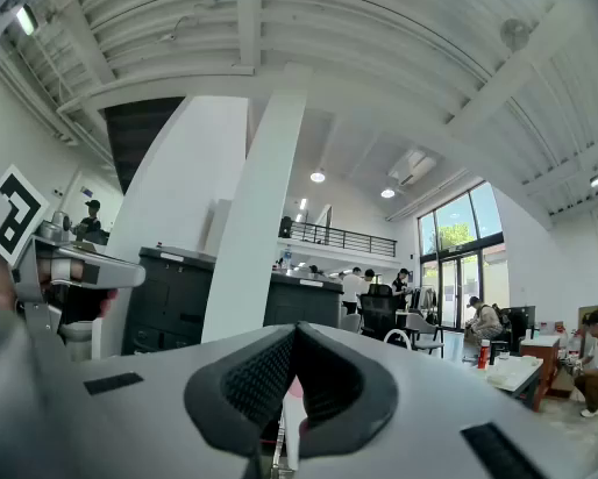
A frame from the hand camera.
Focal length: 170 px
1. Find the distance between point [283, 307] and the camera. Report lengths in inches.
35.1
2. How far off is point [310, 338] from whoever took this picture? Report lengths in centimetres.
9.2
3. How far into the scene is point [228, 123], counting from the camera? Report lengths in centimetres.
192.6
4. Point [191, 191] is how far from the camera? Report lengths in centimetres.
146.8
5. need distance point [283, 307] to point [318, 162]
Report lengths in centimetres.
576.1
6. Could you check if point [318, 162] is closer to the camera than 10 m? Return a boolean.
True
